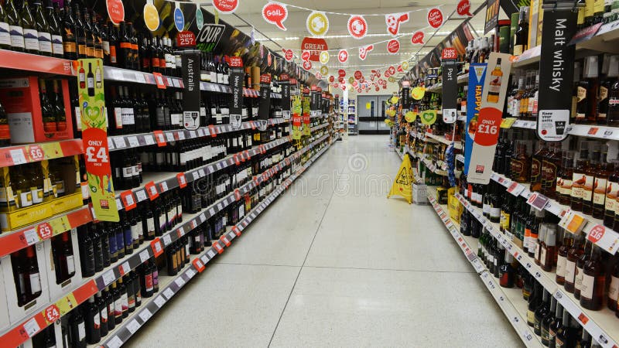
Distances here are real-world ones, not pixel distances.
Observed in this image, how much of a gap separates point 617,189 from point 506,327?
1561 mm

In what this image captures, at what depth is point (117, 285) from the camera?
2.60 m

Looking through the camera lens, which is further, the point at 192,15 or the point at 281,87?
the point at 281,87

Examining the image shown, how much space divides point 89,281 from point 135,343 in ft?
2.34

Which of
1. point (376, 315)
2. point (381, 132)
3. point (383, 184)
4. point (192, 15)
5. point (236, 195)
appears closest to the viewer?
point (376, 315)

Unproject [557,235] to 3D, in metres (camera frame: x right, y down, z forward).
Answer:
(1.52, 0.38, 2.37)

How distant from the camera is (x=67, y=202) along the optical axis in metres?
2.12

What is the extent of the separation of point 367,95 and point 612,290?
26015 mm

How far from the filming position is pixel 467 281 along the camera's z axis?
3.62 metres

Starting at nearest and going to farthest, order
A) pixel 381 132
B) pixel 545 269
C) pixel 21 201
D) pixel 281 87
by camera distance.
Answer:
pixel 21 201
pixel 545 269
pixel 281 87
pixel 381 132

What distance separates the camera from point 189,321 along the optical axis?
2.97 meters

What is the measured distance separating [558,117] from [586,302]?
0.91 m

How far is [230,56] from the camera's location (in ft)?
16.5

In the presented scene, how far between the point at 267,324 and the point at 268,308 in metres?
0.23

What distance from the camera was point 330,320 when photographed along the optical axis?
2953mm

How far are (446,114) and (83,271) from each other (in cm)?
402

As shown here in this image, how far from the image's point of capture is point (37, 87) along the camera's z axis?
6.37 feet

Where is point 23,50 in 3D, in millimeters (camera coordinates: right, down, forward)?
(-1388, -599, 1885)

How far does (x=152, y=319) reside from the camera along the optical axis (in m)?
3.01

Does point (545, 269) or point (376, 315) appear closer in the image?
point (545, 269)

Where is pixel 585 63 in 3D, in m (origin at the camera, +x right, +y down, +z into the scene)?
(1.53, -0.62, 2.15)

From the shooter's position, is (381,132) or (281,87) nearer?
(281,87)

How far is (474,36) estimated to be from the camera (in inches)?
240
